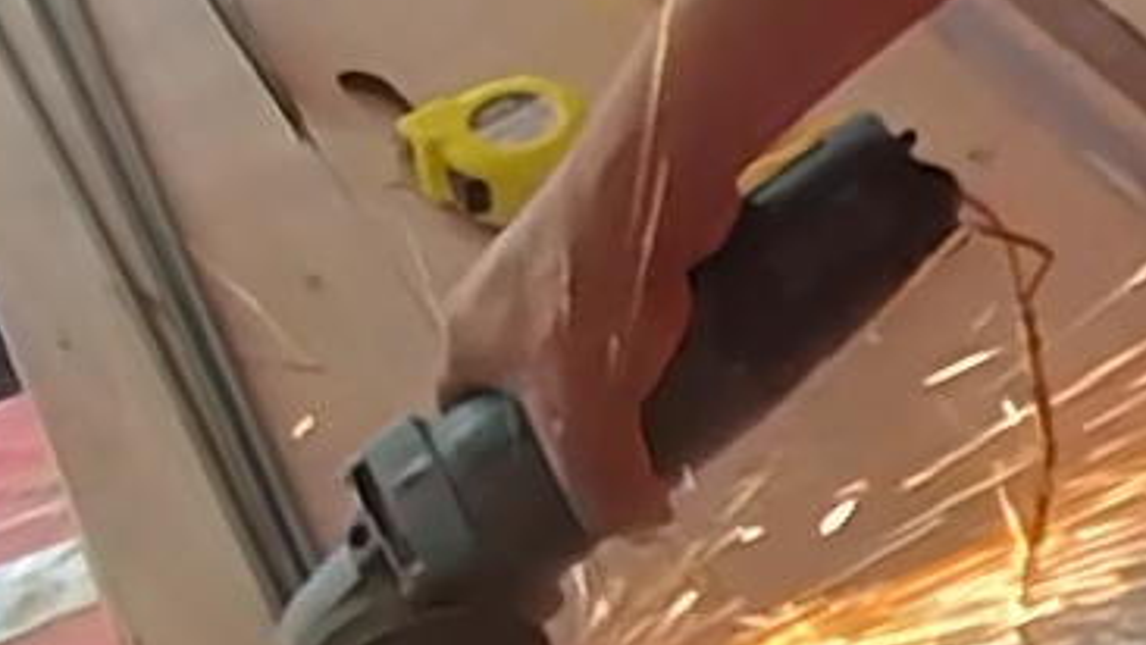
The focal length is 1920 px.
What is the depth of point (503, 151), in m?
0.81
